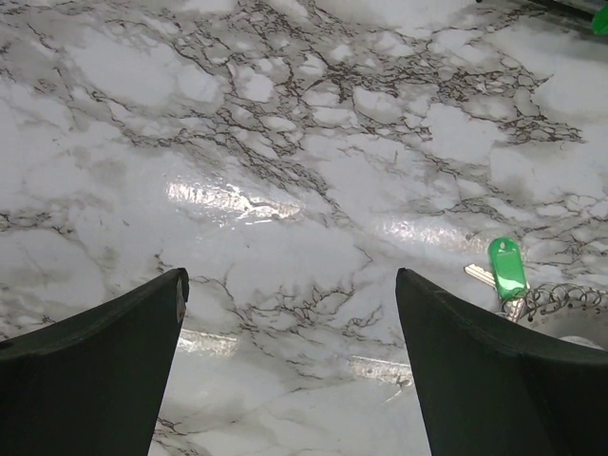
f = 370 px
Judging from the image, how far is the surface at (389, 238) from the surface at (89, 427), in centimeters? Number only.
23.0

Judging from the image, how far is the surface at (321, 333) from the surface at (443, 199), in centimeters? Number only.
13.7

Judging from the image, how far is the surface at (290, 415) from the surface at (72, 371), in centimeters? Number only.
22.8

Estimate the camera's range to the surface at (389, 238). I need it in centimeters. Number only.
28.1

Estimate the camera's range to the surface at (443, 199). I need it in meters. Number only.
0.283

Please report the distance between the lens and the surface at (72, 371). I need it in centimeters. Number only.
7.7

